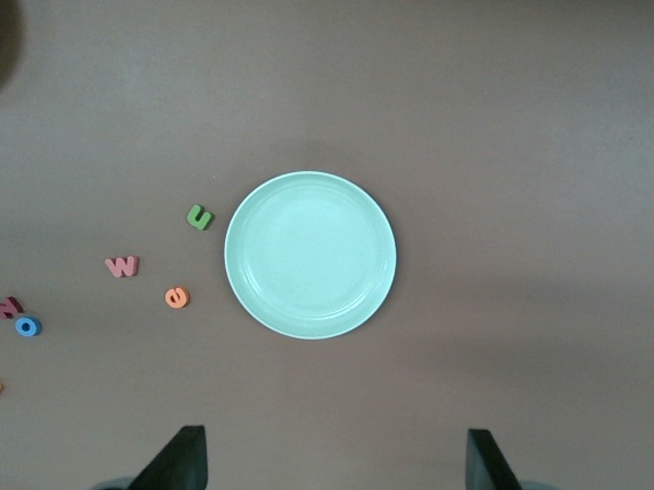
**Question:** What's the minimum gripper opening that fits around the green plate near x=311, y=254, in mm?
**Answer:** 199 mm

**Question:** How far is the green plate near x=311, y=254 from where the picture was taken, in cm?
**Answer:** 53 cm

